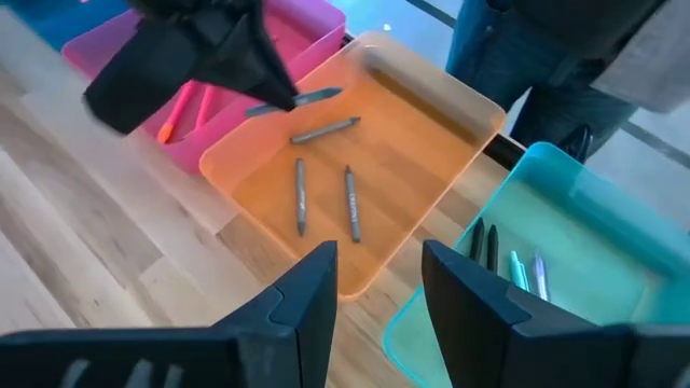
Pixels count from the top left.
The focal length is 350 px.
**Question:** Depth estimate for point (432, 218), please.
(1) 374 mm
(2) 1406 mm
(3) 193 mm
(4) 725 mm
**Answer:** (1) 374 mm

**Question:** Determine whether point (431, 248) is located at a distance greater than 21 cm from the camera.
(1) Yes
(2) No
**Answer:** (2) No

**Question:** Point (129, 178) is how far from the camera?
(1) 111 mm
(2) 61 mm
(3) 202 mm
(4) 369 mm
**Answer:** (4) 369 mm

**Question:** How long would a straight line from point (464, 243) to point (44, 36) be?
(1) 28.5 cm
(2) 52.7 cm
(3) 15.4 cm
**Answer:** (2) 52.7 cm

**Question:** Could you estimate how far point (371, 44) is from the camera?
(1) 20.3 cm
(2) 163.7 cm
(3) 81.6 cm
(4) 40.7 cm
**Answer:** (4) 40.7 cm

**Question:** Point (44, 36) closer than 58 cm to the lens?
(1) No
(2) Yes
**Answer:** (2) Yes

